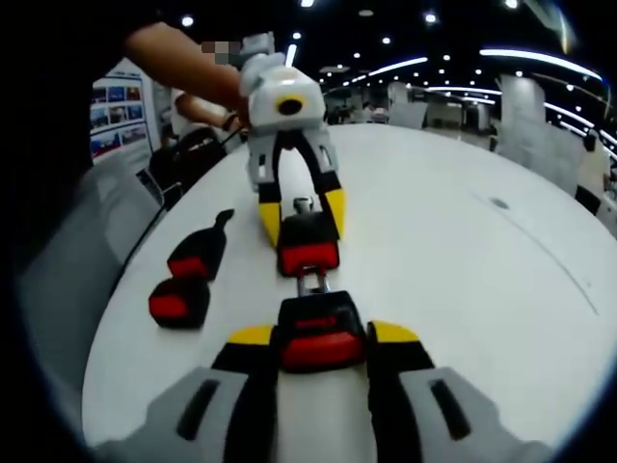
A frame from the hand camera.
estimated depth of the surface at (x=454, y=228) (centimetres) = 20.4
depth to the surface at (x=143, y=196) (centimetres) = 30.9
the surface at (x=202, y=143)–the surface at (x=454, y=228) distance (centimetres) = 122.8
